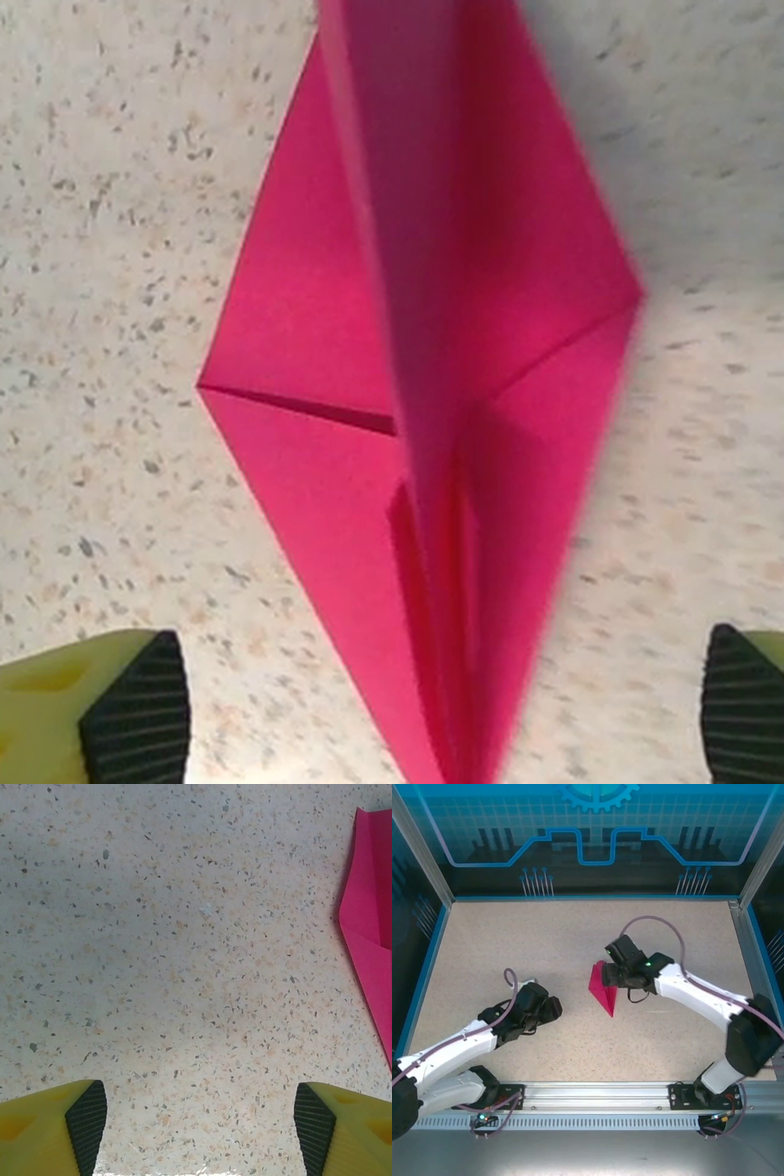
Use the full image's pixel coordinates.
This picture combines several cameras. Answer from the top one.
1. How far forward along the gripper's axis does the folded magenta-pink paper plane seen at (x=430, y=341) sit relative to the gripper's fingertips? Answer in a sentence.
The gripper's remaining advance to be level with the folded magenta-pink paper plane seen at (x=430, y=341) is 112 millimetres.
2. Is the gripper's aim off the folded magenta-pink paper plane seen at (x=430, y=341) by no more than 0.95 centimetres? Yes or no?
no
